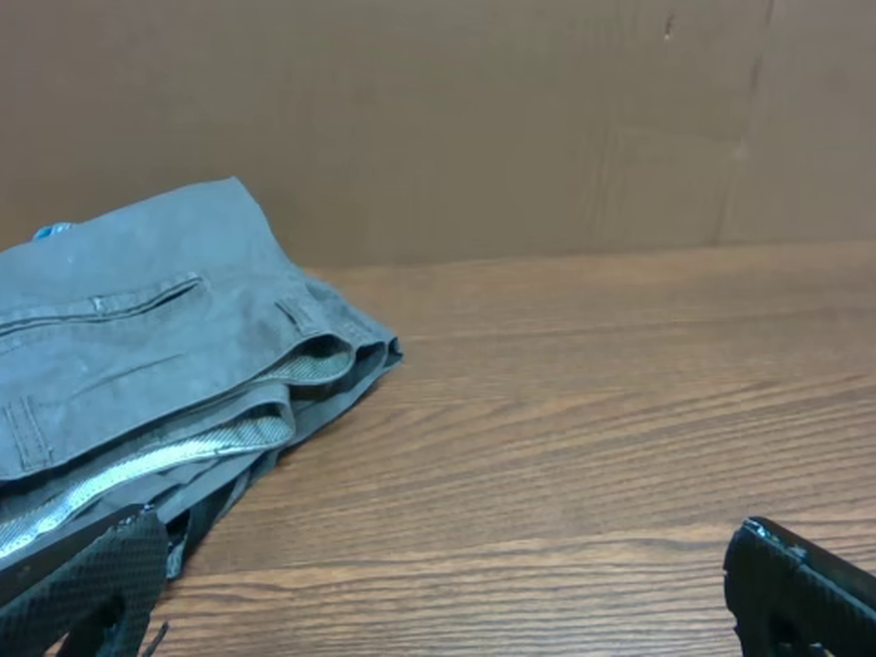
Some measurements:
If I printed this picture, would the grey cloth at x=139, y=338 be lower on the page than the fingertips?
no
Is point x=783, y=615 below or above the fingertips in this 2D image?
below
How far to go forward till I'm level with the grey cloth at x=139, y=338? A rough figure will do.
9 inches
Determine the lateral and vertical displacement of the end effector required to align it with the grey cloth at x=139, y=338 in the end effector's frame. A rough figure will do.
7 inches left, 3 inches down
